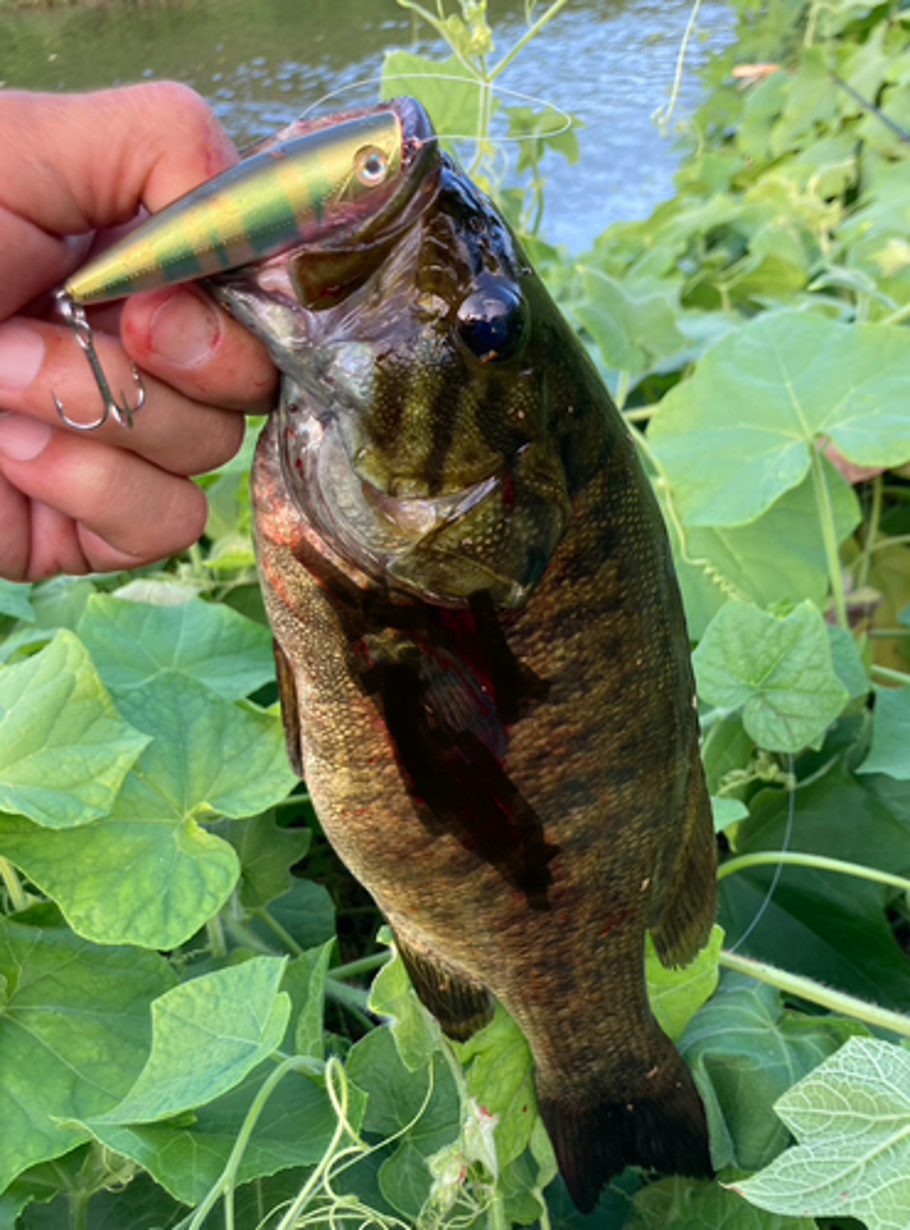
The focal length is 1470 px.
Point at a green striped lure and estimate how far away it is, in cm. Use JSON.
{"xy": [257, 217], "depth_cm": 30.0}
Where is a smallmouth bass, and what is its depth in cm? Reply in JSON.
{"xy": [485, 650], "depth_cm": 35.6}
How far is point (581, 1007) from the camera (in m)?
0.415
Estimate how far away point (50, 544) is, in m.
0.444
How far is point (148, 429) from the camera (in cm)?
37.0
